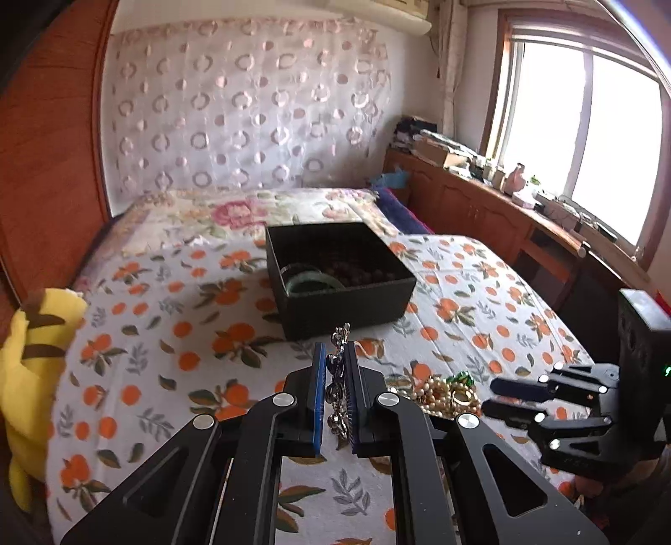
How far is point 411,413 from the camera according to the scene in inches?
2.80

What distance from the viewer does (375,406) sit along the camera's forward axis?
0.252ft

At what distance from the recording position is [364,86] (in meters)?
1.658

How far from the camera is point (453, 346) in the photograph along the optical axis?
252 millimetres

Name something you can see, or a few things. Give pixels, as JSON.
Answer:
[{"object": "yellow plush", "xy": [29, 377]}]

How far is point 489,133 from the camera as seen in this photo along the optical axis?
147.4 cm

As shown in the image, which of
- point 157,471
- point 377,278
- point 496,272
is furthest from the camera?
point 496,272

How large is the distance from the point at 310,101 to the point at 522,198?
5.474ft

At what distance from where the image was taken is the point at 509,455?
4.7 cm

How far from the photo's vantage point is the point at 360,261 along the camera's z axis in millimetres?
335

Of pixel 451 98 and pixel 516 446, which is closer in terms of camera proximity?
pixel 516 446

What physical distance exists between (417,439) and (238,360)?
18.7 centimetres

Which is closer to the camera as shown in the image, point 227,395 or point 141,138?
point 227,395

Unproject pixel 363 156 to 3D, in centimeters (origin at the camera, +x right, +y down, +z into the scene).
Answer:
(25.4, -112.9, 206.0)

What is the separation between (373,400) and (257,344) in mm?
169

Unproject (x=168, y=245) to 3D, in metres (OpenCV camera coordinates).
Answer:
(-0.603, -0.142, 0.786)

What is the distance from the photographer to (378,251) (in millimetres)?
300

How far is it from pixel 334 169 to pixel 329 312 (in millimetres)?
2104
